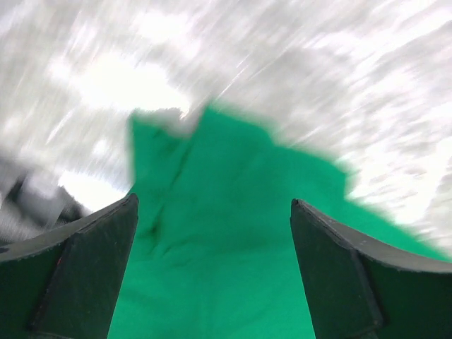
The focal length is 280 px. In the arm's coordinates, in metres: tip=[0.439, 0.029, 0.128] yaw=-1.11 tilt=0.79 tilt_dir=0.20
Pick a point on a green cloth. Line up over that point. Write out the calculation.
Green cloth: at (212, 273)
Where the gripper would land: (189, 174)
Error right in the picture ≈ 0.022 m
Error up in the picture ≈ -0.101 m
Picture right, in the arm's axes = (cos(yaw), sin(yaw)) = (cos(-1.11), sin(-1.11)) = (0.445, -0.896)
Picture up, in the arm's axes = (-sin(yaw), cos(yaw)) = (0.896, 0.445)
Move = error right × picture right + error up × picture up = 0.022 × (0.445, -0.896) + (-0.101) × (0.896, 0.445) = (-0.081, -0.065) m
Target = tip + move = (0.439, 0.029) + (-0.081, -0.065) = (0.358, -0.036) m
Distance to move = √((-0.081)² + (-0.065)²) = 0.104 m
Lined up before the move (within 0.02 m)? 0.104 ≥ 0.02, so no
